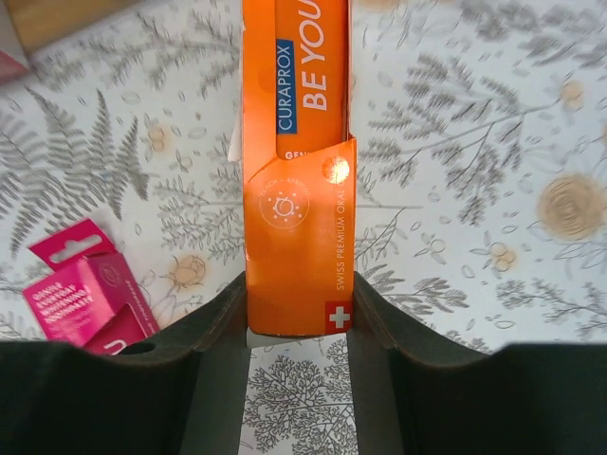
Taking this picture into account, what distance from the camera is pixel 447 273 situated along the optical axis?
0.22m

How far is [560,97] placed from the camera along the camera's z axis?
226 mm

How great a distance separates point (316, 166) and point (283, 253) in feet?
0.10

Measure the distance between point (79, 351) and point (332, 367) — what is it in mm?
202

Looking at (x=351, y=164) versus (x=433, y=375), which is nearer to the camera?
(x=433, y=375)

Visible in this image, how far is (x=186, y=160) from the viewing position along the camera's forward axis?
22.1 cm

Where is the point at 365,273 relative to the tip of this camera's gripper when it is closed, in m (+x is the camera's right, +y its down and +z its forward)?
(0.038, 0.006, 0.073)

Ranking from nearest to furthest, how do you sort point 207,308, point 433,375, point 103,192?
point 433,375, point 207,308, point 103,192

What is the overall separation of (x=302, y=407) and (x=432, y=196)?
0.15m

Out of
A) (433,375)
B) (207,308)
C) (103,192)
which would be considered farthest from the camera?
(103,192)

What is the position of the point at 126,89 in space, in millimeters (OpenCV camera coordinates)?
(-106, -85, 221)

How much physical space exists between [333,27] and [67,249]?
18.4 centimetres

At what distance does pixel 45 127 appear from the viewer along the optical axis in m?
0.22

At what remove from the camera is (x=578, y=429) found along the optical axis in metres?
0.03

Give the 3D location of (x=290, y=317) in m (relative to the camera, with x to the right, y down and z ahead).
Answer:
(-0.004, 0.027, 0.118)

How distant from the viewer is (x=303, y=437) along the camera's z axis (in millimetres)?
221

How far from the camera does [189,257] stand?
221 mm

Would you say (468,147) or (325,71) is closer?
(325,71)

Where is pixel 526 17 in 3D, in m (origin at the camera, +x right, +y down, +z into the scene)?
(0.137, -0.131, 0.226)

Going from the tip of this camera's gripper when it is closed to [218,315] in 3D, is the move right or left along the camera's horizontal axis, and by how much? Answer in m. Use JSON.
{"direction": "left", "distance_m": 0.021}

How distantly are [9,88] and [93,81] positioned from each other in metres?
0.05

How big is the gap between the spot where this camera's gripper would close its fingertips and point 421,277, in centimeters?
10.3

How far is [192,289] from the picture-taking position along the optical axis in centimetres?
22.1

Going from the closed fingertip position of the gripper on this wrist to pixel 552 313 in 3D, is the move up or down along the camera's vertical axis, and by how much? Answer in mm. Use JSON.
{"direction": "down", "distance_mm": 31}

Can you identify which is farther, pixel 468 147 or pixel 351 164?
pixel 468 147

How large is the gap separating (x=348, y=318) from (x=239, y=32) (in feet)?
0.62

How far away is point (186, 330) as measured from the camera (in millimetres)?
86
